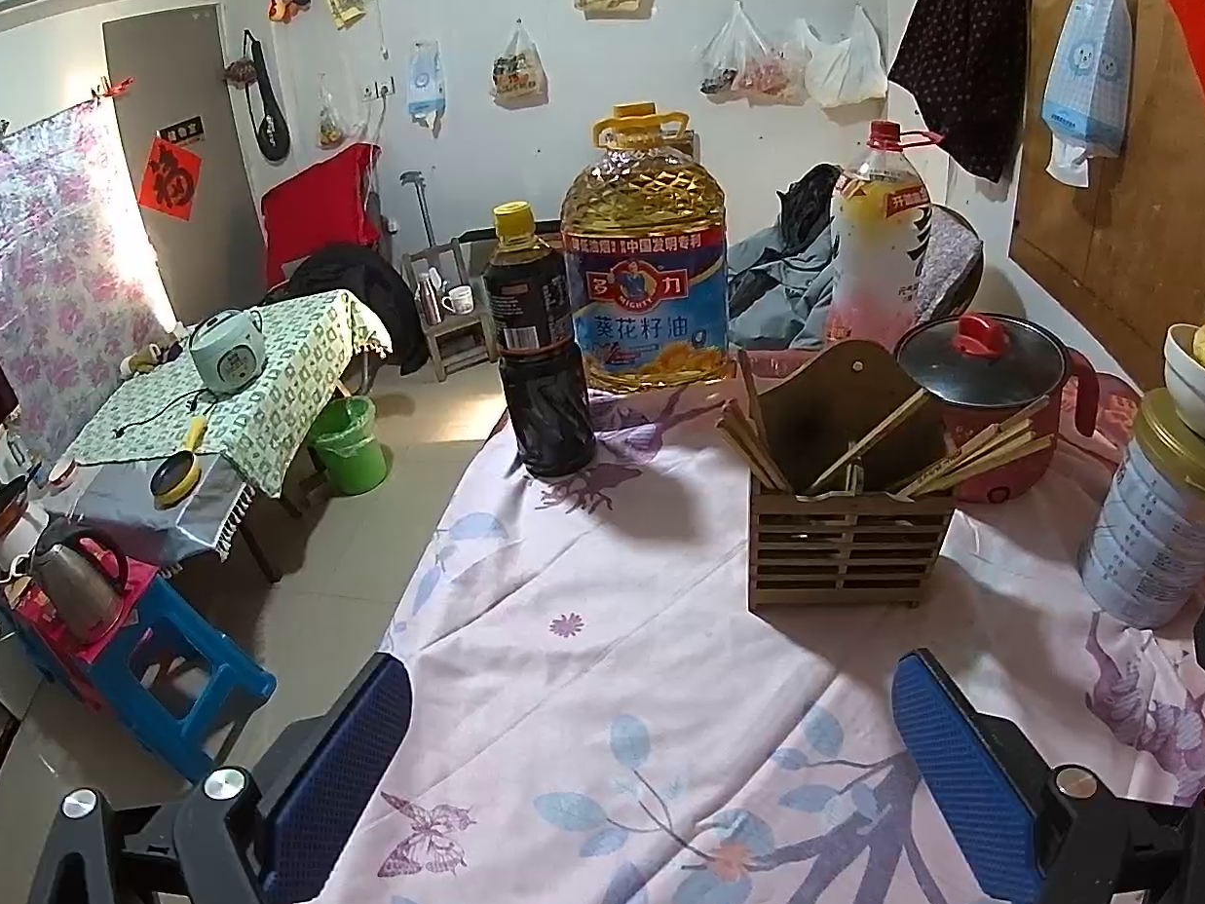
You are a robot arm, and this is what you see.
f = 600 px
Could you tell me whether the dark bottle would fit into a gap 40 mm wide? no
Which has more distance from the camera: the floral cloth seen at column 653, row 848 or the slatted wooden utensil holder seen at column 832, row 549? The slatted wooden utensil holder, it's more distant.
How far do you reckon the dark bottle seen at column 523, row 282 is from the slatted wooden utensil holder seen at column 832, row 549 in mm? My estimate is 330 mm.
